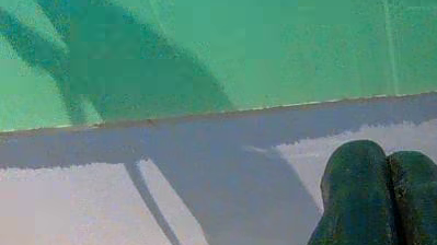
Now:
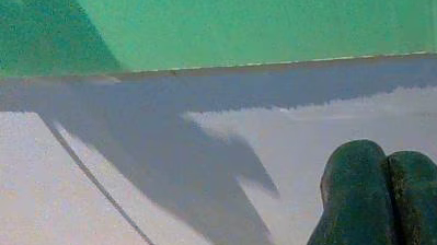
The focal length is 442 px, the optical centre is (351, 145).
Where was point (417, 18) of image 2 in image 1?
[377, 64]
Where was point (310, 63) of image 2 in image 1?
[281, 108]
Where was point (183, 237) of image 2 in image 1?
out of view
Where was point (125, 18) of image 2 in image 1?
[103, 72]
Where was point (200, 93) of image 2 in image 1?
[177, 139]
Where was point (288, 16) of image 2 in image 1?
[258, 67]
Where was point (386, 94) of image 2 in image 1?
[354, 133]
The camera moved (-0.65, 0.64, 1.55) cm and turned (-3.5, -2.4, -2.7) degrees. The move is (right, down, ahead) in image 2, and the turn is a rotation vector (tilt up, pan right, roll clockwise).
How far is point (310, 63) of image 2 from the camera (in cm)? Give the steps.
Match in image 1: (281, 108)
Lens distortion: small
Corrected for the turn = (281, 108) rotated by (3.5, 2.4, 2.7) degrees = (302, 78)
Parallax in y = 78 − 63 = 15 px
Pixels from centre = 78 − 145 = -67 px
Depth = (focal length × move down − pixels from centre × move ahead) ÷ parallax = (442 × 0.64 − (-67) × 1.55) ÷ 15 = (282.88 − (-103.85)) ÷ 15 = 386.73 ÷ 15 = 25.8 cm
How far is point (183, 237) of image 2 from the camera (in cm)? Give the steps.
Match in image 1: out of view, so can't triangulate
Depth by eye ≈ 43.1 cm
